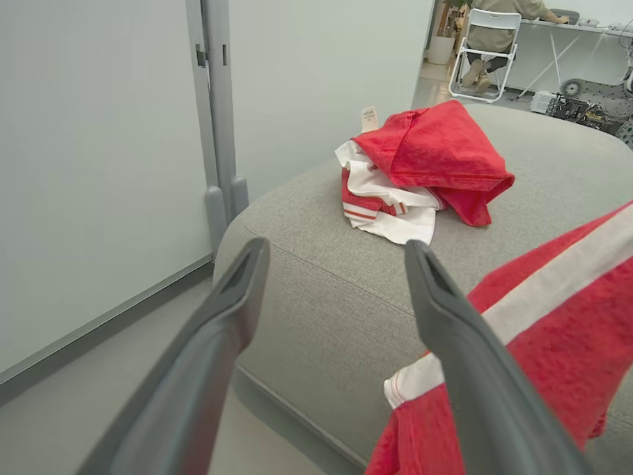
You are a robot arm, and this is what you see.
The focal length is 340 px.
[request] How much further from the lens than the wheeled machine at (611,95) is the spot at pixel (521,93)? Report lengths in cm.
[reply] About 126.4 centimetres further away.
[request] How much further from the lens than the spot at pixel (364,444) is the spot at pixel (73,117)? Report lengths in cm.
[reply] About 7.8 centimetres further away.
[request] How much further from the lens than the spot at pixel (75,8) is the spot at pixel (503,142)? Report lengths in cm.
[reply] About 24.8 centimetres further away.
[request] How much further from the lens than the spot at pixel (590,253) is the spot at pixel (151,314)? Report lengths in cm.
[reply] About 55.3 centimetres further away.
